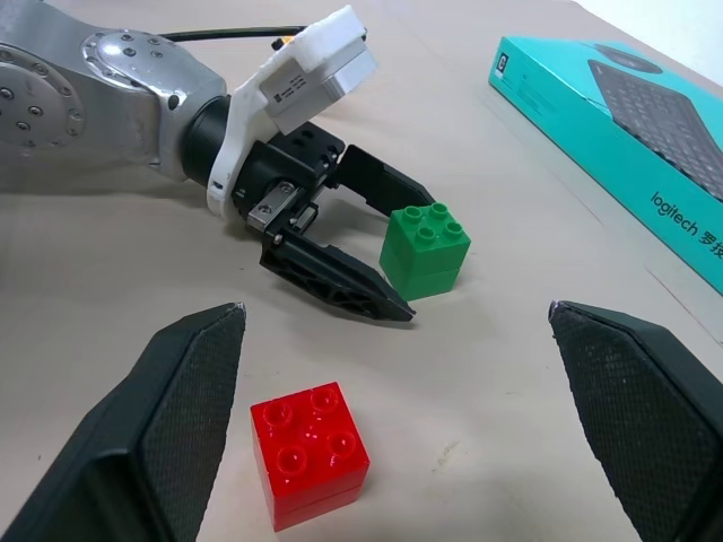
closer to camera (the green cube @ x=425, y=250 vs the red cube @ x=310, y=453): The red cube.
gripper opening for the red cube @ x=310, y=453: 3.1 centimetres.
